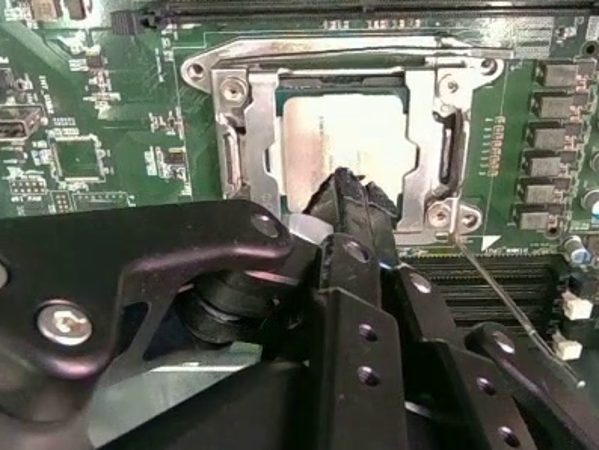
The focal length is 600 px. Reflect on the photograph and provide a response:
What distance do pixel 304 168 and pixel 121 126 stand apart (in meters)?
0.064

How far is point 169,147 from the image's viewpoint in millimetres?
209

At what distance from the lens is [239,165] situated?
20.4 centimetres

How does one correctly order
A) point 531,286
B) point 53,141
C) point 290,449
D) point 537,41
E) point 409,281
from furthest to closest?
1. point 531,286
2. point 53,141
3. point 537,41
4. point 409,281
5. point 290,449

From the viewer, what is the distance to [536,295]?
0.757 feet

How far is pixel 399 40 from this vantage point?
0.188 metres

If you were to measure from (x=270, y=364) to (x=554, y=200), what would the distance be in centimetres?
16.2

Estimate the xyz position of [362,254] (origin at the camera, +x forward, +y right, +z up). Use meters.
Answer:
(0.124, 0.013, -0.006)

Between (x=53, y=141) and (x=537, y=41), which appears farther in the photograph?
(x=53, y=141)

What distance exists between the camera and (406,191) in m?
0.206

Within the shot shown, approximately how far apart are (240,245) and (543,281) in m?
0.164

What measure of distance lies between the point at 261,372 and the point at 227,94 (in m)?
0.126

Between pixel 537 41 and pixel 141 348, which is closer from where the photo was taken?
pixel 141 348

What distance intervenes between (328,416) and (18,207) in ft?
0.614

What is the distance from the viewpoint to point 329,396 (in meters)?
0.075

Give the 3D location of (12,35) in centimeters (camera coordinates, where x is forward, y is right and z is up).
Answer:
(19.1, -9.1, 6.0)

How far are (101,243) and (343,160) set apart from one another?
0.411 feet

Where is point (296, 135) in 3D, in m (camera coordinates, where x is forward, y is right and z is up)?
(0.196, -0.001, 0.029)

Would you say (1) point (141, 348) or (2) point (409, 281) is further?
(2) point (409, 281)

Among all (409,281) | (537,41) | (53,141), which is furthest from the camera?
(53,141)

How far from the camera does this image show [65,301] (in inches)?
2.84

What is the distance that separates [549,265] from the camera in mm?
224

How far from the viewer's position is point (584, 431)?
9.8 cm
